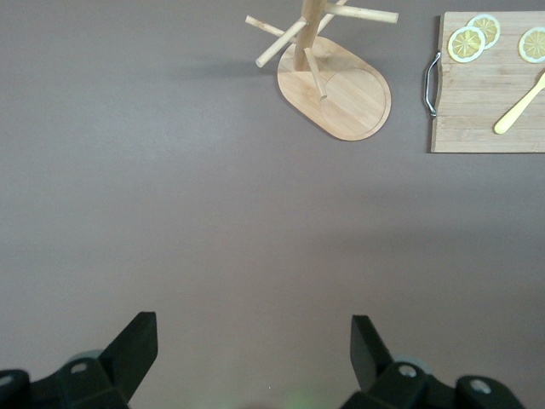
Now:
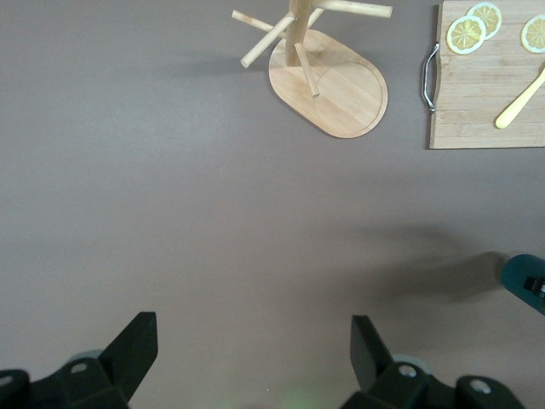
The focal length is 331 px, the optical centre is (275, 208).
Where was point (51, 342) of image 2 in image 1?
[57, 335]
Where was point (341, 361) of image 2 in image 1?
[342, 360]
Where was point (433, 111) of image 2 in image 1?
[434, 116]
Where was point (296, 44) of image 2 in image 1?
[306, 49]
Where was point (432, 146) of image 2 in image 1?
[433, 149]
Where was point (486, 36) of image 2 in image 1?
[485, 45]
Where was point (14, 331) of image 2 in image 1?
[21, 324]
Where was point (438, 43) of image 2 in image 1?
[439, 52]
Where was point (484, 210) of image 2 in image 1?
[484, 212]
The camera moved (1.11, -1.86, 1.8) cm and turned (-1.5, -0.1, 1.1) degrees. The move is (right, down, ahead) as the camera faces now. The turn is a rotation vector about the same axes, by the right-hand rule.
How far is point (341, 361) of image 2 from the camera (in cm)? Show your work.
In image 1: (342, 360)
Lens distortion: small
Without the rotation = (342, 360) rotated by (1.5, 0.1, -1.1) degrees = (345, 348)
Shift in y = 348 - 361 = -13 px
Pixels from centre = 348 - 208 = 140 px
Depth = (focal length * move down - pixels from centre * move ahead) / shift = (331 * (-1.86) - 140 * 1.8) / (-13) = (-615.66 - 252) / (-13) = -867.66 / (-13) = 66.7 cm
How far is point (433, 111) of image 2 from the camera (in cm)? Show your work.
In image 1: (434, 116)
Lens distortion: small
Without the rotation = (434, 116) rotated by (1.5, 0.1, -1.1) degrees = (434, 103)
Shift in y = 103 - 111 = -8 px, too small to triangulate
Depth by eye: about 57.1 cm
